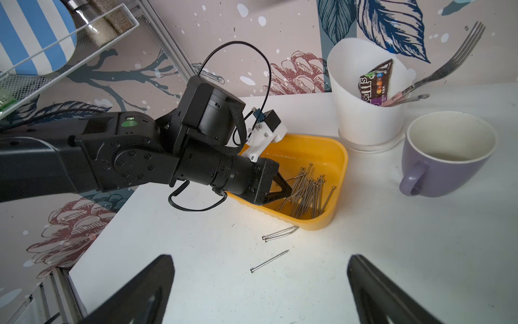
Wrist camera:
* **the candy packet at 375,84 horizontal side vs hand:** right
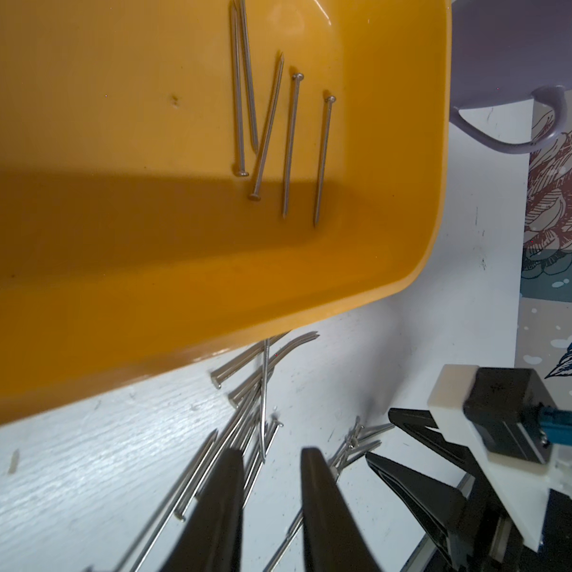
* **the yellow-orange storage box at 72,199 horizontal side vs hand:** left
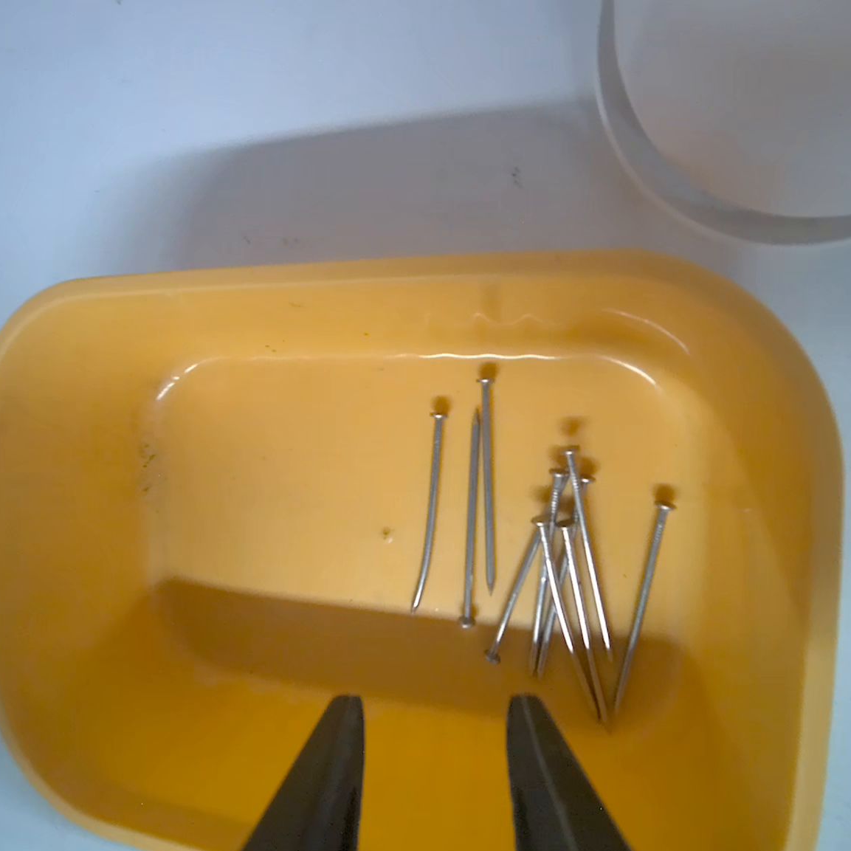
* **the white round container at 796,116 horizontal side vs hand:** right
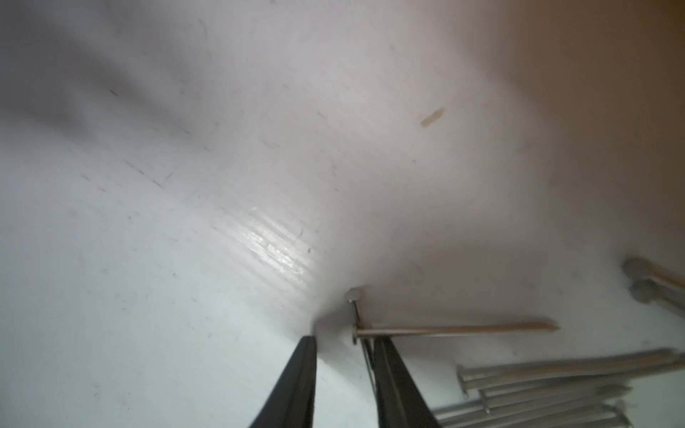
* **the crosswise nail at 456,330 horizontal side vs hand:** right
